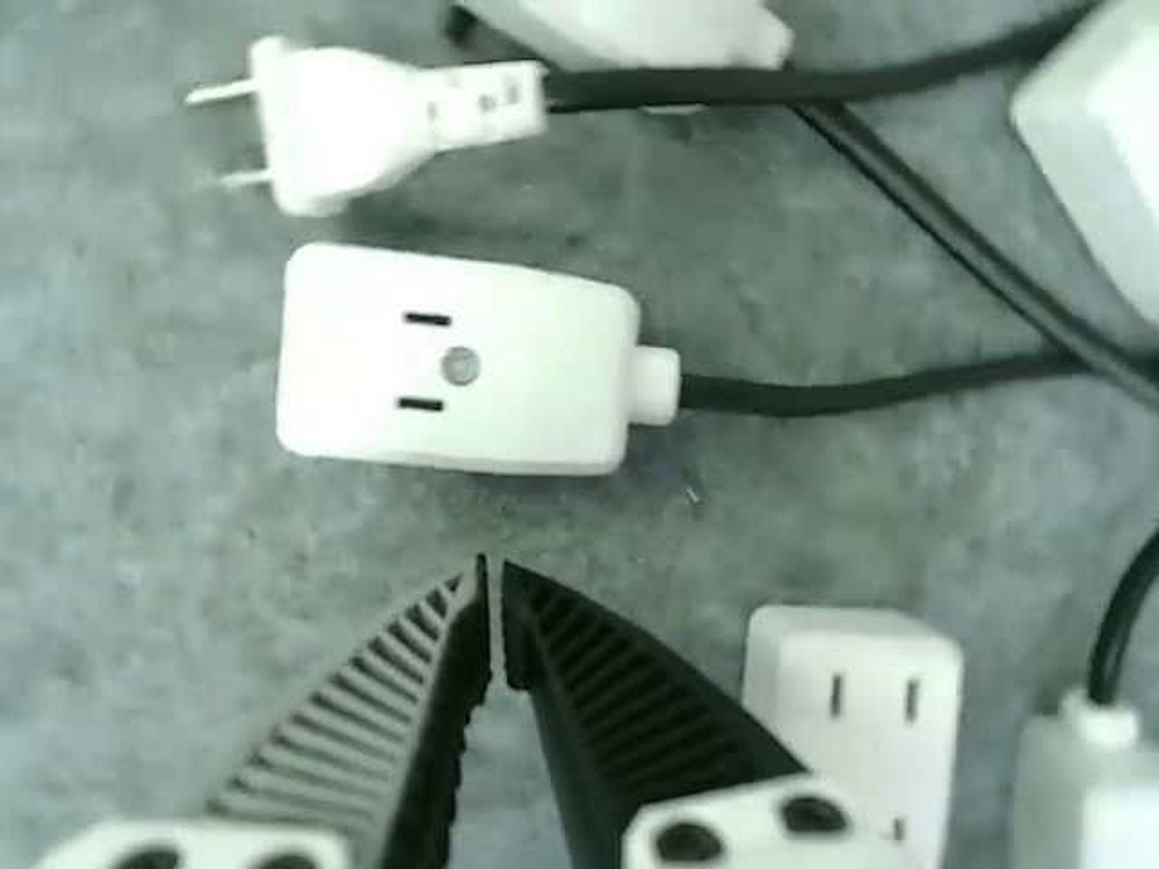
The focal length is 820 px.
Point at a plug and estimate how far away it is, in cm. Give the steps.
Position in the image: (352, 118)
Edges: (358, 196), (372, 55)
Size in pixels = √((372 − 358)² + (196 − 55)²) = 142 px
Real size ≈ 1.9 cm
Depth = focal length × real size / size in pixels = 820 × 1.9 / 142 = 11.0 cm
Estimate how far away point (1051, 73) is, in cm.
12.5
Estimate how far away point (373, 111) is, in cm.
11.1
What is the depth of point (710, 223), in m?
0.136
